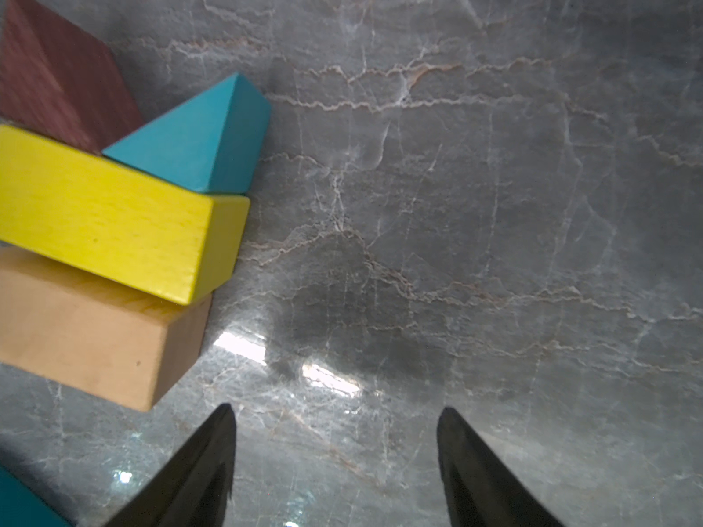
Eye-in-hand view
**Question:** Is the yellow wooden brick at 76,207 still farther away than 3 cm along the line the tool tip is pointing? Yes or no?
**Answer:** No.

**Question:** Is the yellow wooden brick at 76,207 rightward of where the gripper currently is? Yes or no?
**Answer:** No.

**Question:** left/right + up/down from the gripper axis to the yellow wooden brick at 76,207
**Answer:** 6.9 cm left, 6.3 cm up.

